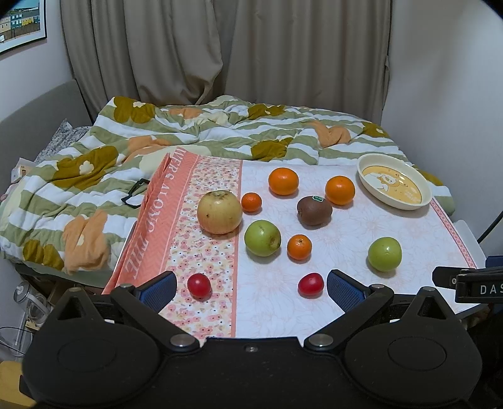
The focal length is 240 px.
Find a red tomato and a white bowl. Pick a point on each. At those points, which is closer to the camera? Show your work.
Red tomato: at (198, 283), depth ≈ 29.4 cm
White bowl: at (371, 159), depth ≈ 52.7 cm
Compare the depths: 29.4 < 52.7
Closer to the camera: red tomato
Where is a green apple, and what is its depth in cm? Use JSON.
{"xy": [385, 252], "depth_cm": 30.4}
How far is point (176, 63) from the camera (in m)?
1.165
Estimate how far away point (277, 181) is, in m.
0.435
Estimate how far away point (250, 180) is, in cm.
48.8
